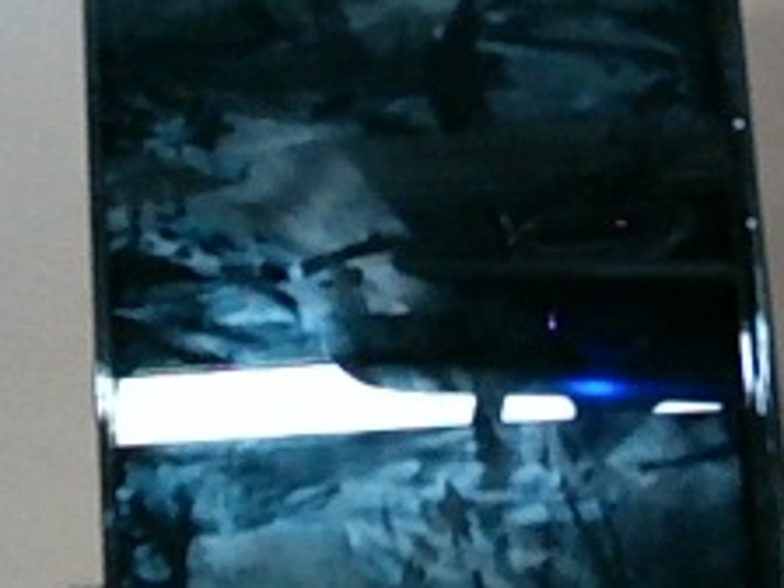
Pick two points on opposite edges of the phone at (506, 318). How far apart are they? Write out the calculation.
Physical span ≈ 7.2 cm
Endpoints: (98, 338), (766, 306)
Span in pixels = √((766 − 98)² + (338 − 306)²) = 669 px
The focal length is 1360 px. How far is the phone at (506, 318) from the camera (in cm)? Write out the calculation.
Depth = focal length × physical span ÷ span in pixels = 1360 × 7.2 ÷ 669 = 14.6 cm
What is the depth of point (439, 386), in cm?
14.3
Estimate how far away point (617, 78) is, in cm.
14.5
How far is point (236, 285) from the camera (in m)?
0.146
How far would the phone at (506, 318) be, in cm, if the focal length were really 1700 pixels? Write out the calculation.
Depth = focal length × physical span ÷ span in pixels = 1700 × 7.2 ÷ 669 = 18.3 cm
